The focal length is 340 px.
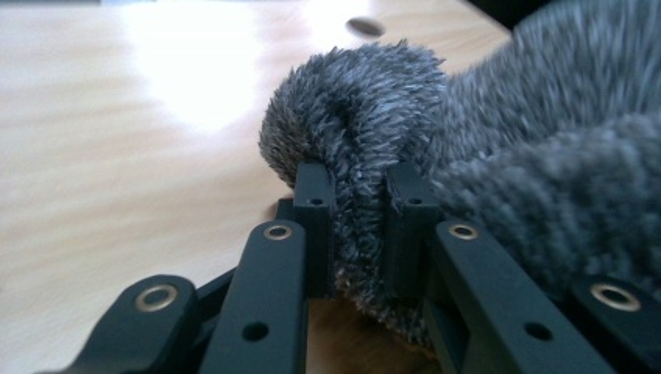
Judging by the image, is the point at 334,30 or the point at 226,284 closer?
the point at 226,284

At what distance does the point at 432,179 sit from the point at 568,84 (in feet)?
0.156

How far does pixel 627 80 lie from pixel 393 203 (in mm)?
73

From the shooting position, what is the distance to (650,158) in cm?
7.3

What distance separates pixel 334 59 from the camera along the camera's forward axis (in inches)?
4.70

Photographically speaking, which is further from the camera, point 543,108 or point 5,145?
point 5,145

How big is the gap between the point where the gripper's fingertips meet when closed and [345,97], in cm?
2.5

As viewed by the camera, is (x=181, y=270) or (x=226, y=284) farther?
(x=181, y=270)

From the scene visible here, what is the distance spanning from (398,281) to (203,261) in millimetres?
143

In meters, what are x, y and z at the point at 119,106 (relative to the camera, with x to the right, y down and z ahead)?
(-0.163, -0.062, 0.260)

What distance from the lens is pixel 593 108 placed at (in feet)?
0.313

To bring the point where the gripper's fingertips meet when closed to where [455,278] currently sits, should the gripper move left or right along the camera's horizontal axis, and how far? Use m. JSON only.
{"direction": "right", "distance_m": 0.020}

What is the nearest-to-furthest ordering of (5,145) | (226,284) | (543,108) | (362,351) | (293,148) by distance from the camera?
(226,284)
(543,108)
(293,148)
(362,351)
(5,145)

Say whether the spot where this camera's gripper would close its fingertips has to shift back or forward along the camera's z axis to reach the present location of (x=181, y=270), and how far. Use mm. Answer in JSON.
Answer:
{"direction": "forward", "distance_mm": 83}

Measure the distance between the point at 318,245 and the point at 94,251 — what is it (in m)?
0.165

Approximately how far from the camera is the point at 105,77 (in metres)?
0.277

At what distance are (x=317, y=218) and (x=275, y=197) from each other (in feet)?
0.513

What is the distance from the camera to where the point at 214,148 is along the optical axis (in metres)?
0.253

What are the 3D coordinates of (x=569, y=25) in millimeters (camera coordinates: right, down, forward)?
(72, -49, 101)

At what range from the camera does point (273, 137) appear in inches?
5.57

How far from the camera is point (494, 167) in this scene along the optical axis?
0.095 m

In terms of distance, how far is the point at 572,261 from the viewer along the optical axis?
81mm

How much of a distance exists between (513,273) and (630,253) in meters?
0.036

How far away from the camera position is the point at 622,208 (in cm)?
7.6

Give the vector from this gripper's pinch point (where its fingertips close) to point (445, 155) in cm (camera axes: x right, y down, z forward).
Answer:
(3.4, -0.6, 0.7)

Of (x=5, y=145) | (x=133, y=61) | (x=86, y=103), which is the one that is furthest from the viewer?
(x=133, y=61)

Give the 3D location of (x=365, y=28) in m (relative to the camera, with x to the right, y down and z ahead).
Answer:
(0.045, -0.204, 0.433)
